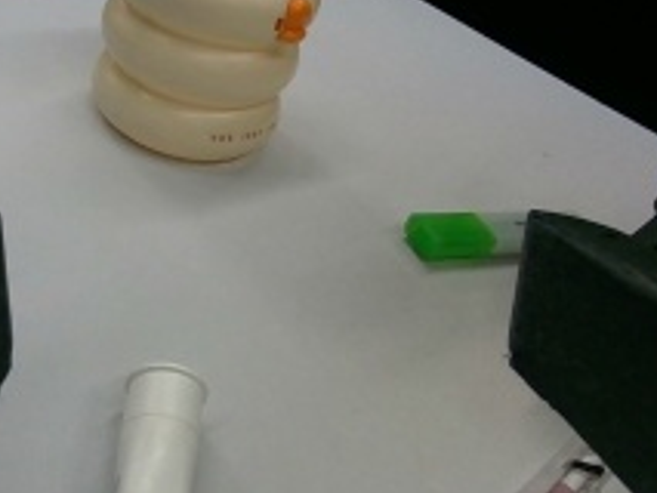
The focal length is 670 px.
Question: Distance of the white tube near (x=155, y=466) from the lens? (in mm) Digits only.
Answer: 183

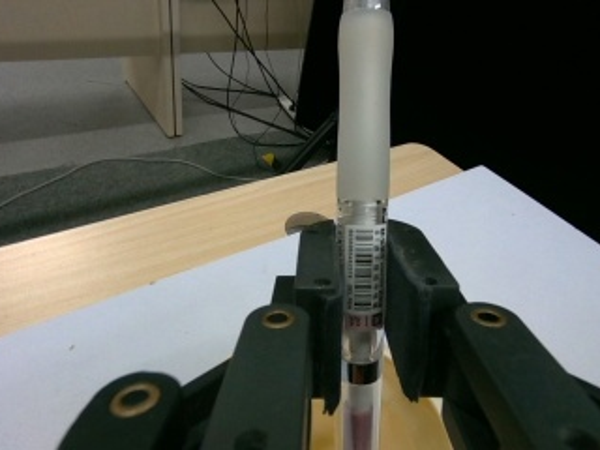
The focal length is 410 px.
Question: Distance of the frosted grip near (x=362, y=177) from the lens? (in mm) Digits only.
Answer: 91

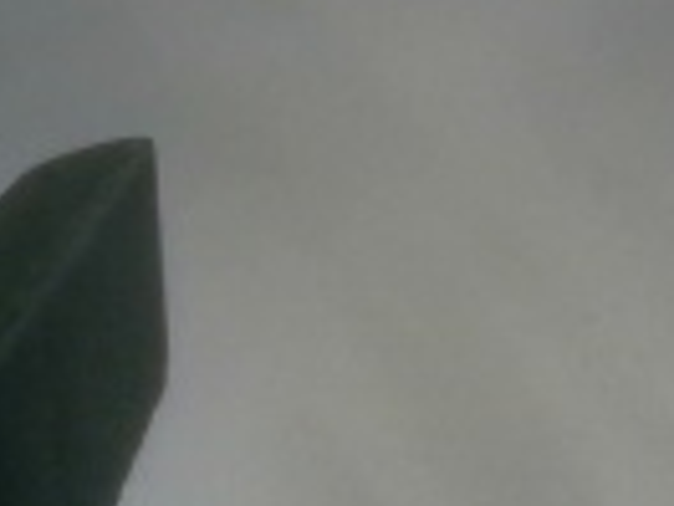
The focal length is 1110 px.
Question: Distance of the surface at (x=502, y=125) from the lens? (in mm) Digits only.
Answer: 246

